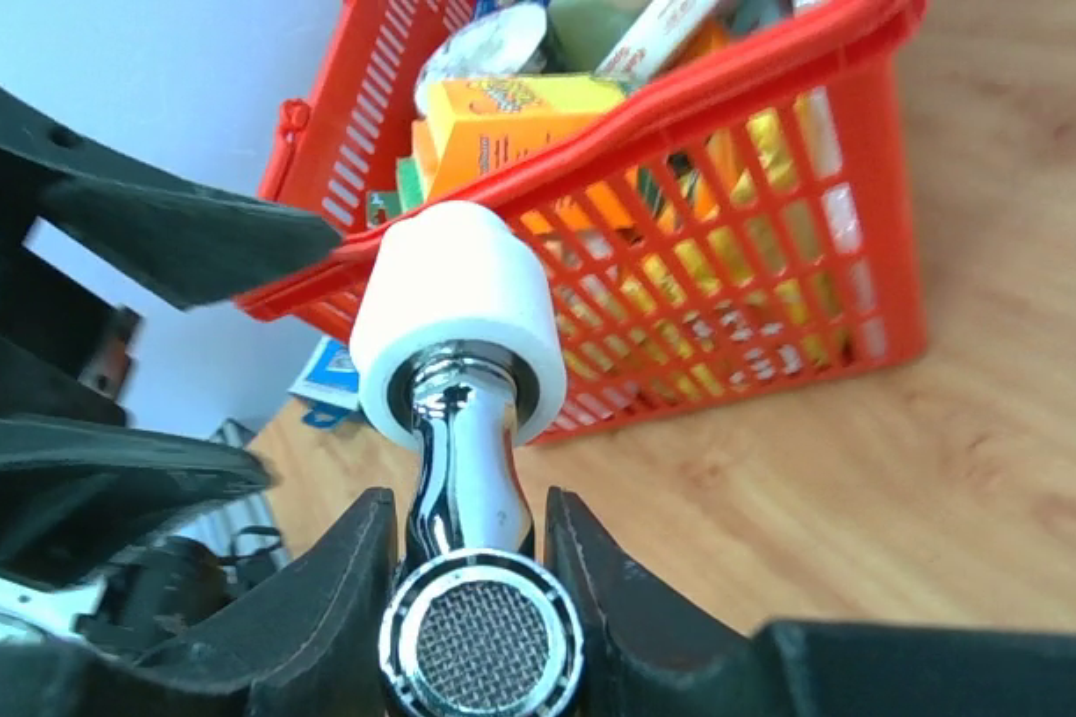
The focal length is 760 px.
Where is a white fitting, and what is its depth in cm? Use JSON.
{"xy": [458, 285], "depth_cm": 13.2}
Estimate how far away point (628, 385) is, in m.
0.444
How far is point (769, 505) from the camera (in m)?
0.411
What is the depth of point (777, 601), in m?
0.383
